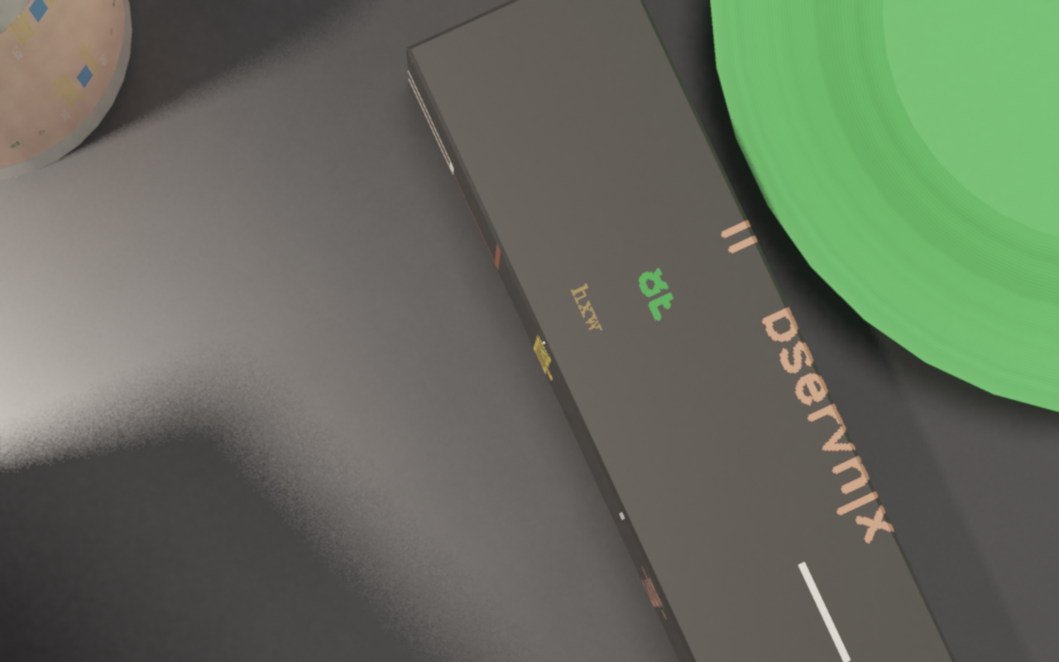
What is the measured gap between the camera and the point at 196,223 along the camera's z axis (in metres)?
0.636

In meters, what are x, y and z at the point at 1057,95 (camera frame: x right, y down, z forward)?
(0.109, -0.049, 0.638)

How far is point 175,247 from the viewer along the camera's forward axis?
63.5 centimetres

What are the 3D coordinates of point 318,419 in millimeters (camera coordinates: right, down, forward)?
(-43, 18, 633)

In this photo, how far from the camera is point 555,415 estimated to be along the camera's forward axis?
634 millimetres

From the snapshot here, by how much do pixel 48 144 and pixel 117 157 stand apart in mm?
22

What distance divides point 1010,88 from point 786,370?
86 mm

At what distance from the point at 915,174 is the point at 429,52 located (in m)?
0.106

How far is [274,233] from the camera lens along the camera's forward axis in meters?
0.636

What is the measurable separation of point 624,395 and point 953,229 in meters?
0.083

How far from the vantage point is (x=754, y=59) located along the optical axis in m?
0.622

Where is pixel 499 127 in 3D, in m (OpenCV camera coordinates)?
(-0.006, -0.040, 0.601)

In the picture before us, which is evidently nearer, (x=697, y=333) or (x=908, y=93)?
(x=697, y=333)

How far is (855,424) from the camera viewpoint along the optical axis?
63.5 cm

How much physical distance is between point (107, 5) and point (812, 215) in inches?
5.73

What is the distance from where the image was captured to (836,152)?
0.627 meters

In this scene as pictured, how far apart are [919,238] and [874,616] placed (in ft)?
0.268

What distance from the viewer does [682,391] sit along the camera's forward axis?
0.597 metres

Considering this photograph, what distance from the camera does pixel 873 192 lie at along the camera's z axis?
62.8cm
